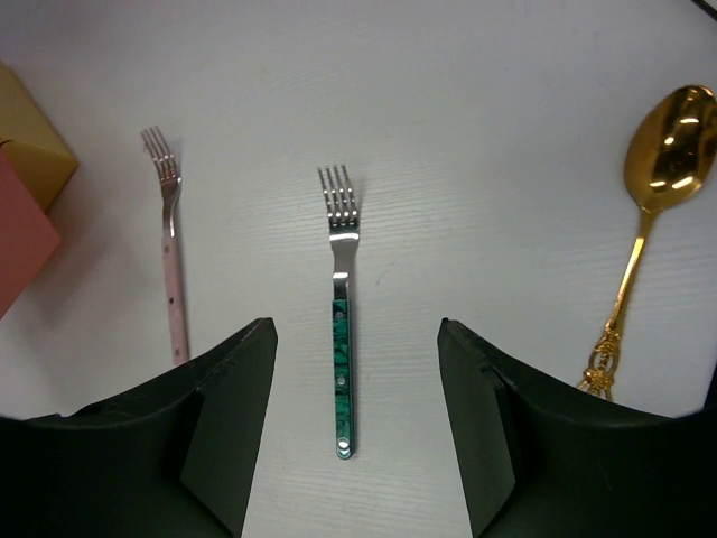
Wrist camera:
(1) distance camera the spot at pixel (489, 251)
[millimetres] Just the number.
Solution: 294
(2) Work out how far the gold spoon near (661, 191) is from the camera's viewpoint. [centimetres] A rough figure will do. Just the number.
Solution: 24
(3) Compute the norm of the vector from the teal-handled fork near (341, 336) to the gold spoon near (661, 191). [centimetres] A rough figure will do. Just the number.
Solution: 22
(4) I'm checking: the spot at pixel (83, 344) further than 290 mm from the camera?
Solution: yes
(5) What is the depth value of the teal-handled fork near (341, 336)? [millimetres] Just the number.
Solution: 319
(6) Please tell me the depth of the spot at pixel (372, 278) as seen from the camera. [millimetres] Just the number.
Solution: 325
